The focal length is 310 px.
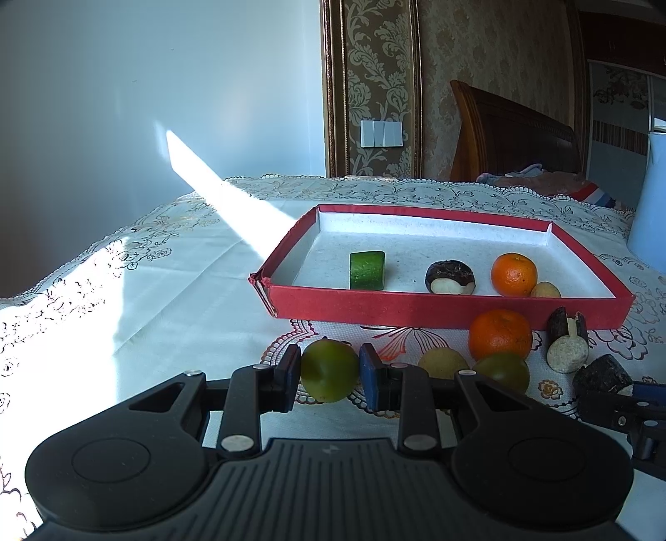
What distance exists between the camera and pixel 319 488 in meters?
0.048

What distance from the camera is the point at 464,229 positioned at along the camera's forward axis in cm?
35.1

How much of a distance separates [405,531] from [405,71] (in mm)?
1167

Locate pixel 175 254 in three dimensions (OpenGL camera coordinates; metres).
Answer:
(-0.185, 0.027, -0.343)

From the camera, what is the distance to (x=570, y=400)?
0.140 metres

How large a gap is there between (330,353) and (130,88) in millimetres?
880

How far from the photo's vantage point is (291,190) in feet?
1.975

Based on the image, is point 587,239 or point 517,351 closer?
point 517,351

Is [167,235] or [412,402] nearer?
[412,402]

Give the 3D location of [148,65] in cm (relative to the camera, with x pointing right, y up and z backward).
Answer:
(-48.4, 57.2, -58.7)

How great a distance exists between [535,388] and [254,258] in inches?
11.20

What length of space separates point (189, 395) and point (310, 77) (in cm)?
93.7

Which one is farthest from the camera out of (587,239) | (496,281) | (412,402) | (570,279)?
(587,239)

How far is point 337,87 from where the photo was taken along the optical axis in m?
0.797

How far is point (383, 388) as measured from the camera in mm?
102

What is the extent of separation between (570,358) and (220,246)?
0.365 m

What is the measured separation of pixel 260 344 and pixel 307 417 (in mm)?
69

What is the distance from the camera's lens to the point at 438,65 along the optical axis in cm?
99.7

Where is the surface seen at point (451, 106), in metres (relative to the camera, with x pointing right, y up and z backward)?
(0.521, 0.727, -1.108)

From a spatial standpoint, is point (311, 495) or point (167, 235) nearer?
point (311, 495)

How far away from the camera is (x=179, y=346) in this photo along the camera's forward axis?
20.2 centimetres

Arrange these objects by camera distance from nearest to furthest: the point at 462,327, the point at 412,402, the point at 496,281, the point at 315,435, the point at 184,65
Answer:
the point at 412,402
the point at 315,435
the point at 462,327
the point at 496,281
the point at 184,65

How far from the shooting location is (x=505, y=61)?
1185 mm
